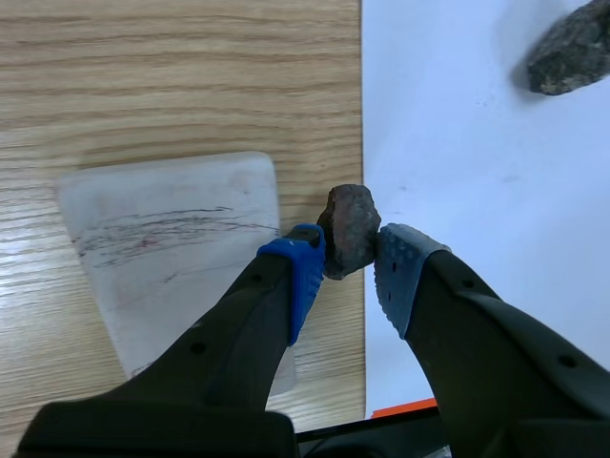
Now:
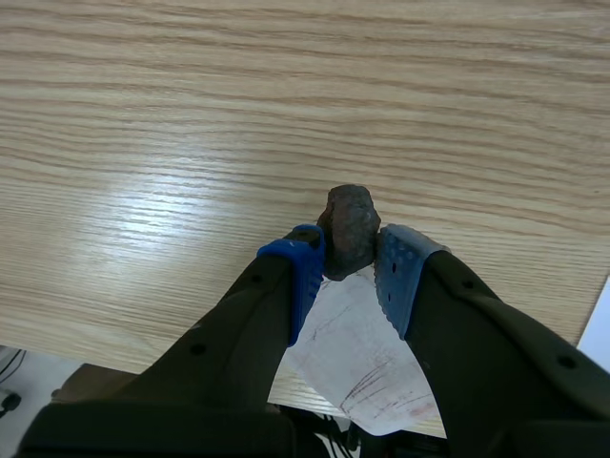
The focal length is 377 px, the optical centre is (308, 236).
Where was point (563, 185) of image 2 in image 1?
[293, 165]
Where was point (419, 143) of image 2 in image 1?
[137, 152]
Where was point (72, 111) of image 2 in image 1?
out of view
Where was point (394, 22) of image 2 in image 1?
[47, 22]
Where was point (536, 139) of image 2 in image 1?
[250, 126]
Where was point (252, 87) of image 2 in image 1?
out of view
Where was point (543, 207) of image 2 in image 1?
[285, 189]
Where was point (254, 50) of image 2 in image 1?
out of view
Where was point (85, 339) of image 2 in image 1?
out of view
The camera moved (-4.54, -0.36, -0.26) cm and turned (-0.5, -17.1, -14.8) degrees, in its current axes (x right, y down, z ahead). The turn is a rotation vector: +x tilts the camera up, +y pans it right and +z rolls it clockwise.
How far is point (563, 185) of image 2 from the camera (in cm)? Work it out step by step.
Same point in image 1: (293, 165)
Lens distortion: small
Without the rotation = (293, 165) rotated by (0.5, 17.1, 14.8) degrees = (427, 172)
Shift in x = 427 - 563 = -136 px
Pixels from centre = 427 - 308 = 119 px
Depth = (focal length · move right - pixels from centre · move ahead) / shift = (377 · (-4.54) - 119 · (-0.26)) / (-136) = (-1711.58 - (-30.94)) / (-136) = -1680.64 / (-136) = 12.4 cm
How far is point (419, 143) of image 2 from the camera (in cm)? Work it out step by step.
Same point in image 1: (137, 152)
Lens distortion: small
Without the rotation = (137, 152) rotated by (0.5, 17.1, 14.8) degrees = (283, 131)
Shift in x = 283 - 419 = -136 px
Pixels from centre = 283 - 308 = -25 px
Depth = (focal length · move right - pixels from centre · move ahead) / shift = (377 · (-4.54) - (-25) · (-0.26)) / (-136) = (-1711.58 - 6.5) / (-136) = -1718.08 / (-136) = 12.6 cm
